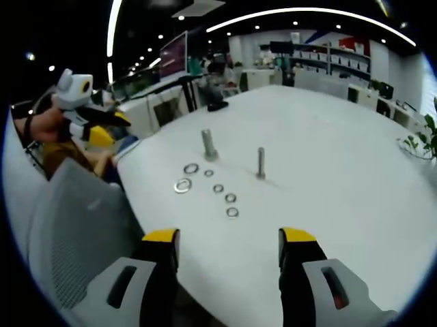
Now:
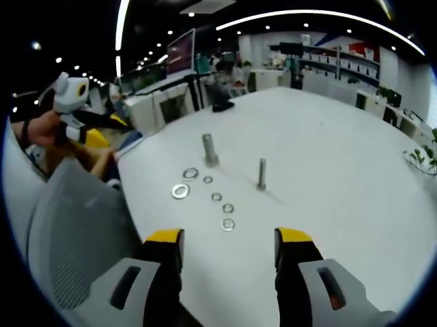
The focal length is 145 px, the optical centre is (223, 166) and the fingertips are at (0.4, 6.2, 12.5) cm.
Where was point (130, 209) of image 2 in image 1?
[132, 206]
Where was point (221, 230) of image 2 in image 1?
[225, 219]
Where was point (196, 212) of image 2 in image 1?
[199, 204]
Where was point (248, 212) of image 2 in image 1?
[250, 201]
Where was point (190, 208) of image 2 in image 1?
[192, 201]
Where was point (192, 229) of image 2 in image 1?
[195, 222]
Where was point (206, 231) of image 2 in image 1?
[209, 223]
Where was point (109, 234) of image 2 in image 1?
[112, 231]
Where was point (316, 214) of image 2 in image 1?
[315, 200]
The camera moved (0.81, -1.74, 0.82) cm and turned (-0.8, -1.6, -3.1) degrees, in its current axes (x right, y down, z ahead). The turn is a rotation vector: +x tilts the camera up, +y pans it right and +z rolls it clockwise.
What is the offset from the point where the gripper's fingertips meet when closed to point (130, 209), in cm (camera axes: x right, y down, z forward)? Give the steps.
In image 1: (132, 206)
Lens distortion: too large to triangulate
Depth by eye ≈ 23.9 cm
Right of the camera ≈ -18.7 cm
Down from the camera ≈ 8.6 cm
From the fingertips = (right, down, depth) - fingertips = (-18.7, 8.6, 23.9) - (0.4, 6.2, 12.5) = (-19.1, 2.4, 11.4) cm
Between the fingers? no
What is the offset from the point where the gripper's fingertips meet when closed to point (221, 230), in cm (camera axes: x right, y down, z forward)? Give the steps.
In image 1: (225, 219)
Lens distortion: too large to triangulate
Depth by eye ≈ 19.2 cm
Right of the camera ≈ -0.3 cm
Down from the camera ≈ 9.0 cm
From the fingertips = (right, down, depth) - fingertips = (-0.3, 9.0, 19.2) - (0.4, 6.2, 12.5) = (-0.7, 2.8, 6.7) cm
Between the fingers? no
